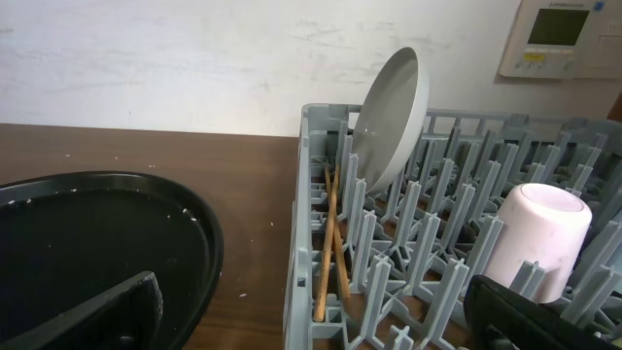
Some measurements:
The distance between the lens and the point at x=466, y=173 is 413mm.
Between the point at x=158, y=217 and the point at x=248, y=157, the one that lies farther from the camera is the point at x=248, y=157.
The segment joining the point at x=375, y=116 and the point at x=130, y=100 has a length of 457mm.
